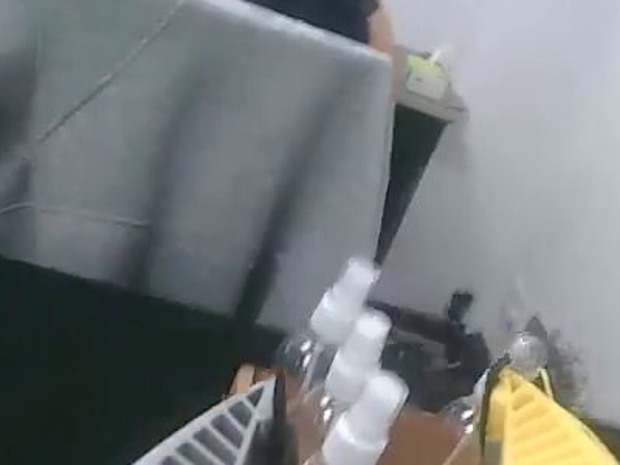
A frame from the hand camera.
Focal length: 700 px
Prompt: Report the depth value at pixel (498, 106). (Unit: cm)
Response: 172.8

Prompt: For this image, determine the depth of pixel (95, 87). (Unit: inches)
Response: 24.6

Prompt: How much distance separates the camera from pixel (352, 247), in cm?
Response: 68.8

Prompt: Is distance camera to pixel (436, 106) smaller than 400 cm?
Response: yes

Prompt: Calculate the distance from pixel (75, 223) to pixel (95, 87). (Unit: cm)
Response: 12.9

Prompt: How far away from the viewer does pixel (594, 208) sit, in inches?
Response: 52.5

